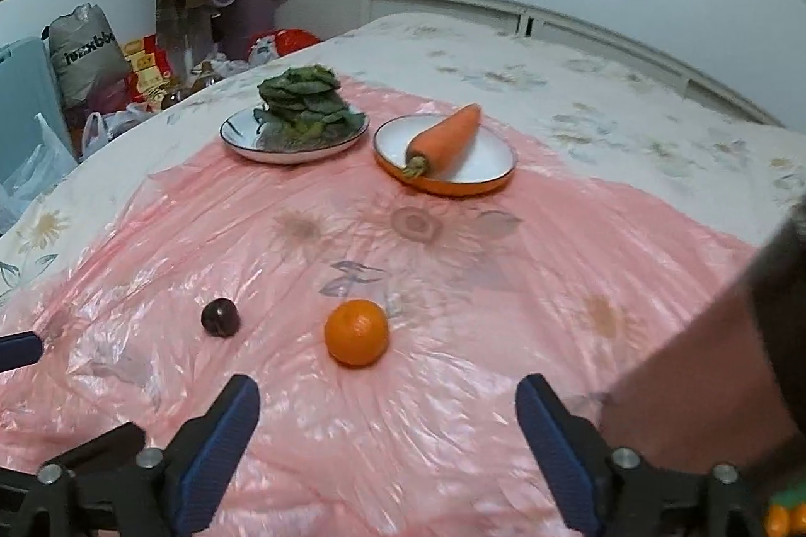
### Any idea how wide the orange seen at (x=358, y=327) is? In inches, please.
roughly 1.7 in

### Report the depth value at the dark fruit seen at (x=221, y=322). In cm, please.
It's about 25.5 cm away.

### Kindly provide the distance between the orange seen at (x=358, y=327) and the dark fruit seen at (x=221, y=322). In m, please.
They're about 0.099 m apart.

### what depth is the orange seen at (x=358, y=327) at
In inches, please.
That's 9.7 in.

